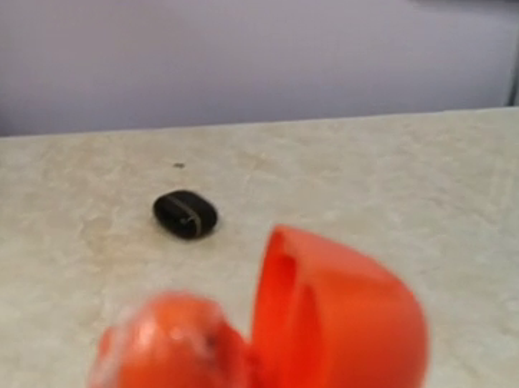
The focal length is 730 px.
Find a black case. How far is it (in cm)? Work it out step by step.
Position in the image: (185, 214)
Edge pixels: (158, 197), (213, 231)
Size in the image = √((213 - 158)² + (231 - 197)²) = 65 px
Physical size ≈ 5.5 cm
Depth = focal length × physical size / size in the image = 730 × 5.5 / 65 = 61.8 cm
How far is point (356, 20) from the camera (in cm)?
84.9
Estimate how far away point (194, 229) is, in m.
0.593
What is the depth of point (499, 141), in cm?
78.5
